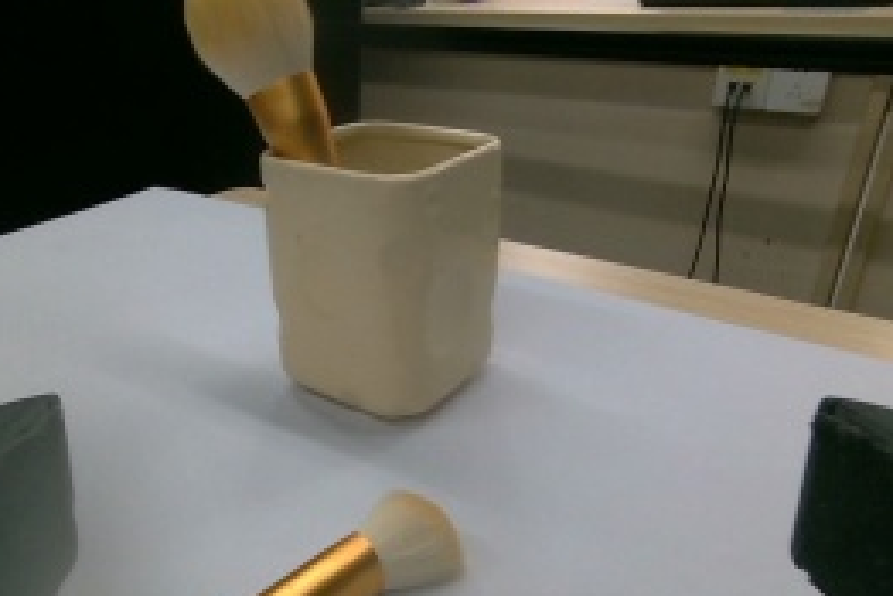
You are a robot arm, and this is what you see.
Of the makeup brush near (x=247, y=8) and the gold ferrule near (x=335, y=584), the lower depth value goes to the gold ferrule.
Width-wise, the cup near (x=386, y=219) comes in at 9.7 cm.
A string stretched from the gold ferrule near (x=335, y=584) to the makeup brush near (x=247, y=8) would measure 20.4 cm.
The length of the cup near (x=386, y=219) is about 13.7 cm.
